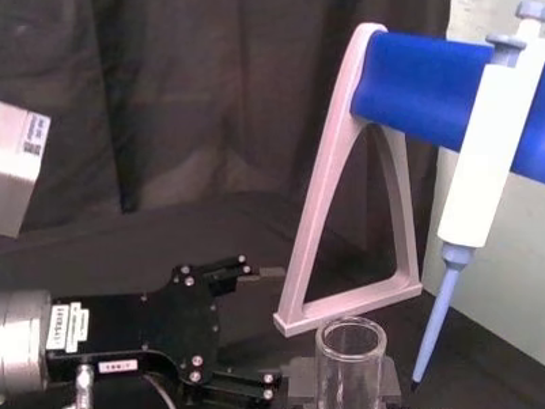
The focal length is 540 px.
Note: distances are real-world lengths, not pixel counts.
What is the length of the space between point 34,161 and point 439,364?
38.0cm

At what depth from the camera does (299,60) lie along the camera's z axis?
30.09 inches

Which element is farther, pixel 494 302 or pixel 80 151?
pixel 494 302

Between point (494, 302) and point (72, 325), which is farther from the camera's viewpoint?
point (494, 302)

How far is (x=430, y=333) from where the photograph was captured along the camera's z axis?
33.3 cm

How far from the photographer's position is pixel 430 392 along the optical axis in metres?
0.434

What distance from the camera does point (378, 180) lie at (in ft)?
2.822

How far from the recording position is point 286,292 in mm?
501

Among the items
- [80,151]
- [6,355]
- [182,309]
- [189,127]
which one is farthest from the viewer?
[189,127]

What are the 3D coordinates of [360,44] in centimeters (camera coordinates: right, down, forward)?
(7.1, -13.0, 42.8)

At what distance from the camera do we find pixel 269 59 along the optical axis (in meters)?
0.757

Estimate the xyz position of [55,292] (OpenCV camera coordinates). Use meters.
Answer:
(-0.231, 0.094, 0.580)

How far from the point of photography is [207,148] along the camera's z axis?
0.788 meters

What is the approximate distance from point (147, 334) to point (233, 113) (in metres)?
0.505

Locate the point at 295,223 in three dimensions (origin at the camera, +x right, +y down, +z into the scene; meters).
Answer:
(0.032, 0.026, 0.726)

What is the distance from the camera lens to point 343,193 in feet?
2.886

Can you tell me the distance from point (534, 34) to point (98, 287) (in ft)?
1.593

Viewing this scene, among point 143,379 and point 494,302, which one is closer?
point 143,379

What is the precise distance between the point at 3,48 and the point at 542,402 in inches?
25.38

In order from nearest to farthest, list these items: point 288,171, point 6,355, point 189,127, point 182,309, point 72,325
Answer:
point 6,355 → point 72,325 → point 182,309 → point 189,127 → point 288,171

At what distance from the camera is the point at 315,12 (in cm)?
74.0

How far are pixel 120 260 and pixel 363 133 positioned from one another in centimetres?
40.8

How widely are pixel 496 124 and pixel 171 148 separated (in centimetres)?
54.7
